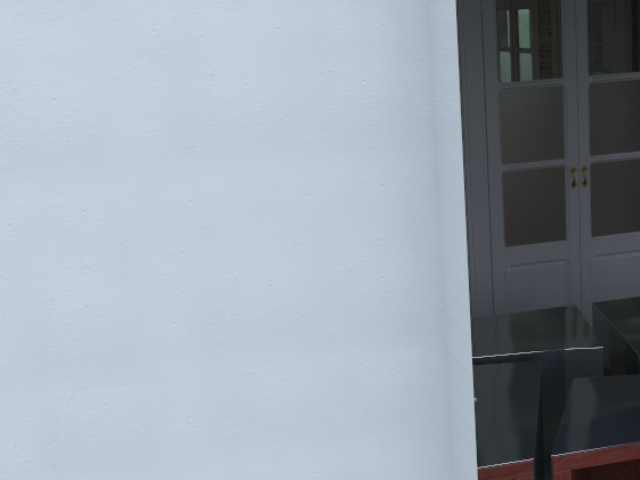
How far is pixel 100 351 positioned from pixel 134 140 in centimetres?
47

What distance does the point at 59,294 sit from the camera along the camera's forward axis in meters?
2.19

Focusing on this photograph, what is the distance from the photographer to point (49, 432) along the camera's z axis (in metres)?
2.25

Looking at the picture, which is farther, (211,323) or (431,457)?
(431,457)

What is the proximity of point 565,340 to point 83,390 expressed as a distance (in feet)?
7.85

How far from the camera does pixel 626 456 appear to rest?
10.2 feet

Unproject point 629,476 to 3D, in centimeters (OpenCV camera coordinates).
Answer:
(114, 87, 367)

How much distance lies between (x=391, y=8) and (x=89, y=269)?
0.86 meters

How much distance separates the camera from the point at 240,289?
225 centimetres

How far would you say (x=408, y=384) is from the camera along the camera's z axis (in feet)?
7.75

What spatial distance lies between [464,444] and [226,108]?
92cm

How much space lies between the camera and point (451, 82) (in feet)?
6.82

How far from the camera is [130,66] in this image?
212 centimetres

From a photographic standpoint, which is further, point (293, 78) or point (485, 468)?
point (485, 468)

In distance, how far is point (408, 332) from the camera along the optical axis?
2.34 metres

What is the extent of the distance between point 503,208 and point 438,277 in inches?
124

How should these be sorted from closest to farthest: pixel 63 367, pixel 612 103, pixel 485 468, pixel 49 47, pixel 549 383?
pixel 49 47, pixel 63 367, pixel 485 468, pixel 549 383, pixel 612 103

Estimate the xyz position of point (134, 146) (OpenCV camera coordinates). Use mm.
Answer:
(-389, -196, 2151)

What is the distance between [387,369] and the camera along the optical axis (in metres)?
2.34

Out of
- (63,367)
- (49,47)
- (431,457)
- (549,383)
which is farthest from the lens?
(549,383)

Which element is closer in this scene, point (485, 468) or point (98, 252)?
point (98, 252)

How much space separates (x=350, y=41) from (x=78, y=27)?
56 cm

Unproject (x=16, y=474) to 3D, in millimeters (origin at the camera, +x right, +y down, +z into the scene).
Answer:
(-661, 514, 2253)
